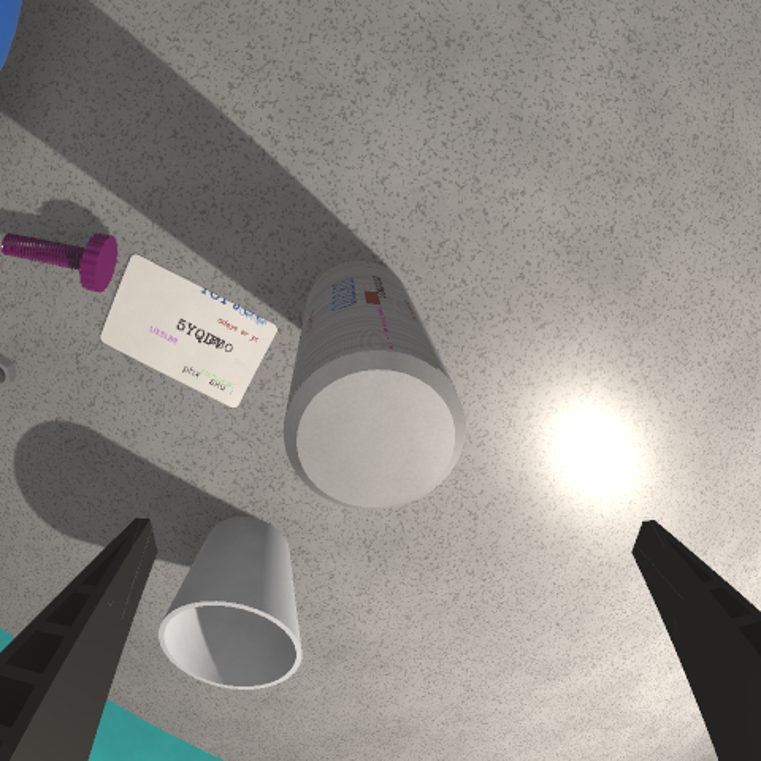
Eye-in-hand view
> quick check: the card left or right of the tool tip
left
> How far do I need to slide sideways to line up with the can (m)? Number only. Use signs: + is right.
-0.006
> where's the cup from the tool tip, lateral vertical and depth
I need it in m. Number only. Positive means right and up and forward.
[-0.086, -0.193, 0.134]
